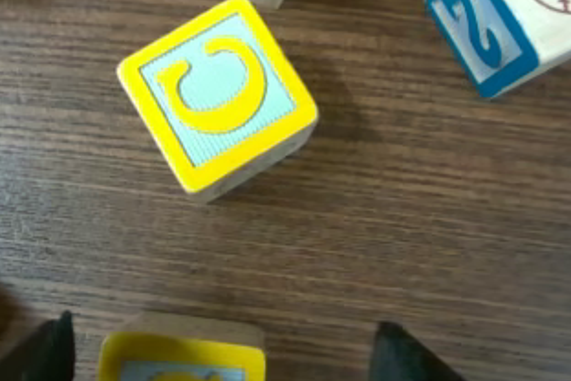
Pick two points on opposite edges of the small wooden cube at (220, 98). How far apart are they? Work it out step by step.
True size ~ 2.9 cm
Endpoints: (155, 137), (286, 60)
Size in pixels = sqrt((286 - 155)**2 + (137 - 60)**2) = 152 px
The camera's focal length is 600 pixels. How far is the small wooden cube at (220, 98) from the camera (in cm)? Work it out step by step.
Depth = focal length * true size / size in pixels = 600 * 2.9 / 152 = 11.4 cm
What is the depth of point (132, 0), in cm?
14.9
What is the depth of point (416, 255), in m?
0.136
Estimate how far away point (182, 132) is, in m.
0.112
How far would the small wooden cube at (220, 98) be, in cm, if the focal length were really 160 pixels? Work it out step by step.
Depth = focal length * true size / size in pixels = 160 * 2.9 / 152 = 3.1 cm
